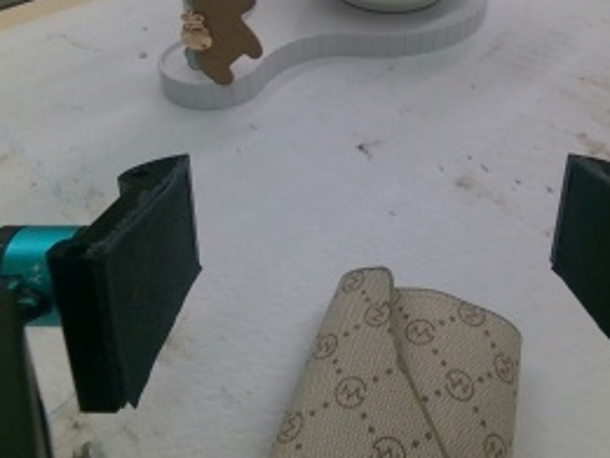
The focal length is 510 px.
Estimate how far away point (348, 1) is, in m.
0.322
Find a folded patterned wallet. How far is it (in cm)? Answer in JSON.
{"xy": [402, 381], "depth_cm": 13.3}
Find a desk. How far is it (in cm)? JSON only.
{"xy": [538, 135], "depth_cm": 26.1}
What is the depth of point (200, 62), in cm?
25.3
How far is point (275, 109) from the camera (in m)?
0.273
